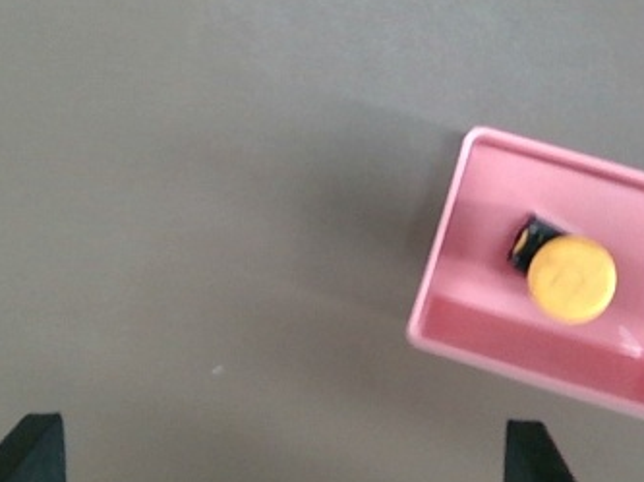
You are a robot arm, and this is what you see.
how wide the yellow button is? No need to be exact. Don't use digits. four centimetres
